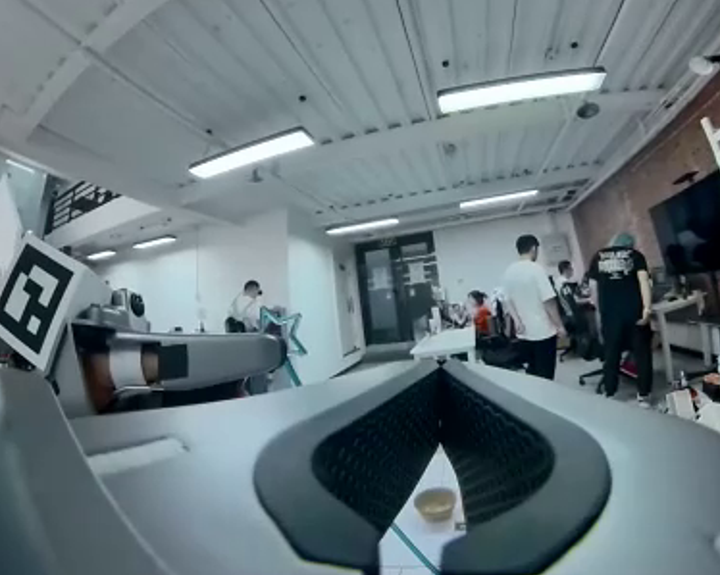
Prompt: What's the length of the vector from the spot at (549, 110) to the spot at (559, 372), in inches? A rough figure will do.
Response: 118 in

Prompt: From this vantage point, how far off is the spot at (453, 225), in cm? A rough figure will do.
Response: 497 cm

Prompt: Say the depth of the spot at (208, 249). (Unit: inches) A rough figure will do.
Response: 204 in

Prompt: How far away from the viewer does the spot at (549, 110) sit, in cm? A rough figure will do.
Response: 198 cm

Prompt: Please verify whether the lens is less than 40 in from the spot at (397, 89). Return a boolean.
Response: false

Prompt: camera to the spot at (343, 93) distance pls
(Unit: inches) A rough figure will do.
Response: 82 in

